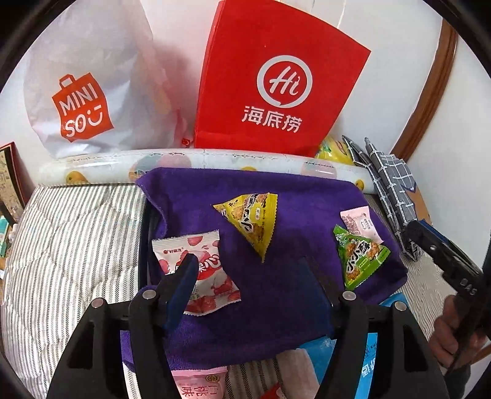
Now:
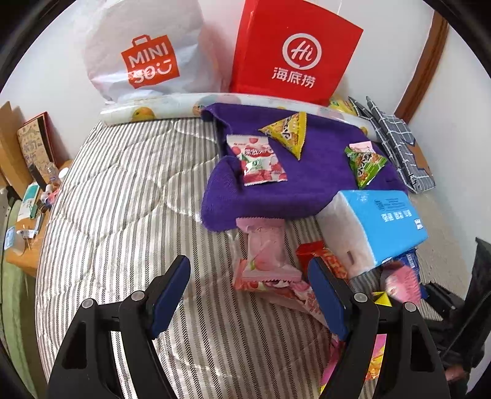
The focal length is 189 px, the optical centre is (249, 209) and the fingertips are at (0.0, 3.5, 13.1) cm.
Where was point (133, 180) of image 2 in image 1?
[60, 282]
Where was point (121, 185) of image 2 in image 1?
[51, 284]
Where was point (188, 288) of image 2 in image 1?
out of view
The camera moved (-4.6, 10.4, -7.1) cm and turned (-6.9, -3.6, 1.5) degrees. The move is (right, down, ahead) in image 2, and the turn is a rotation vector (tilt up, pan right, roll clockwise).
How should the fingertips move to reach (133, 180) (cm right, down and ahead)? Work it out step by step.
Same point in image 1: (60, 282)
Lens distortion: too large to triangulate
Depth ≈ 20.3 cm
Right of the camera ≈ -14.6 cm
Down from the camera ≈ -3.6 cm
Offset = (right, down, depth) - fingertips = (-14.6, -3.6, 20.3) - (0.0, 3.5, 13.1) = (-14.6, -7.1, 7.2) cm
Between the fingers? no
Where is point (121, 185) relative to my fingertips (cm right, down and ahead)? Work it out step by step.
Same point in image 1: (51, 284)
Lens distortion: too large to triangulate
Depth ≈ 19.4 cm
Right of the camera ≈ -15.8 cm
Down from the camera ≈ -2.9 cm
Offset = (right, down, depth) - fingertips = (-15.8, -2.9, 19.4) - (0.0, 3.5, 13.1) = (-15.8, -6.4, 6.3) cm
Between the fingers? no
